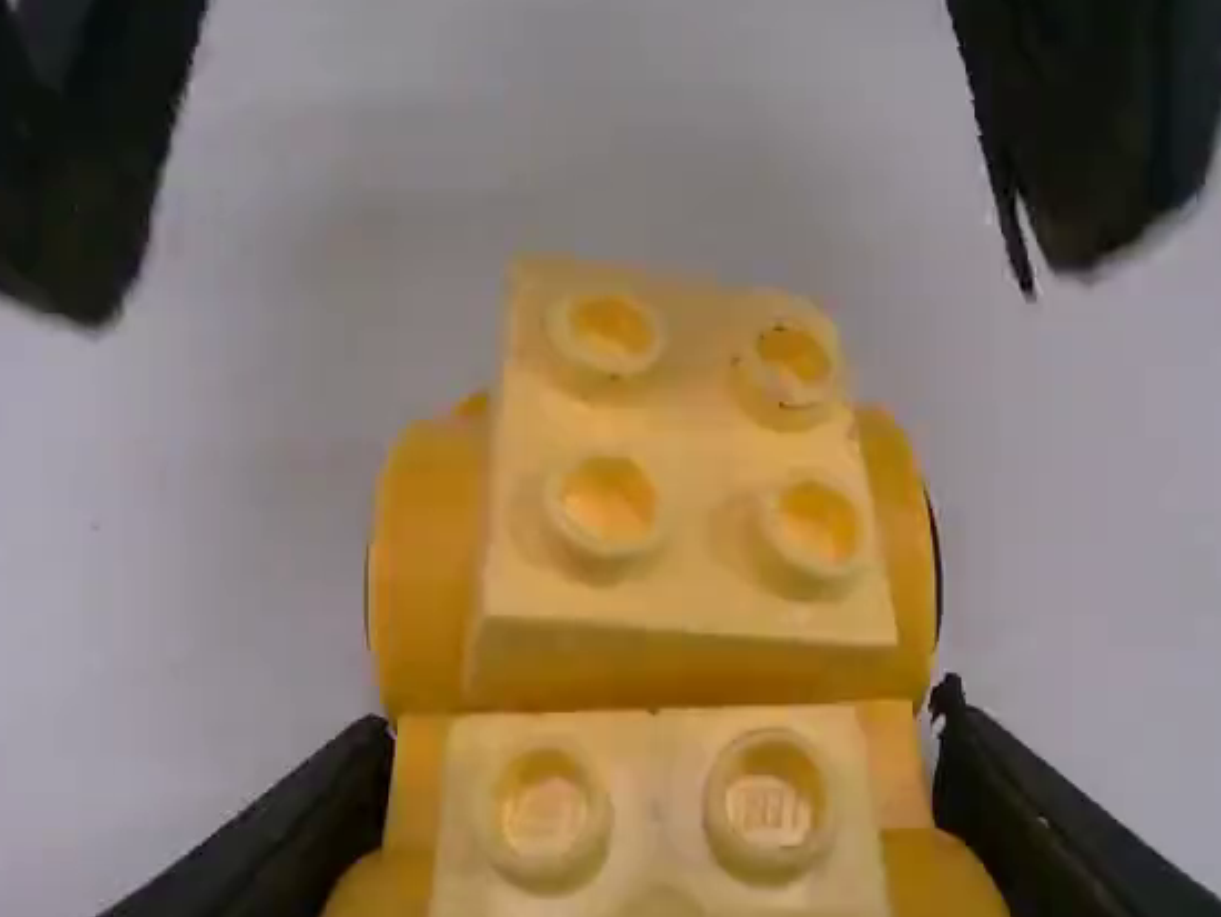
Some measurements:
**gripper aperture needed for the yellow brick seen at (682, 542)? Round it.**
About 3cm

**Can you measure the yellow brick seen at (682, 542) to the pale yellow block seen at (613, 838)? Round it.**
About 2cm

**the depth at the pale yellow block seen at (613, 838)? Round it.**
About 6cm

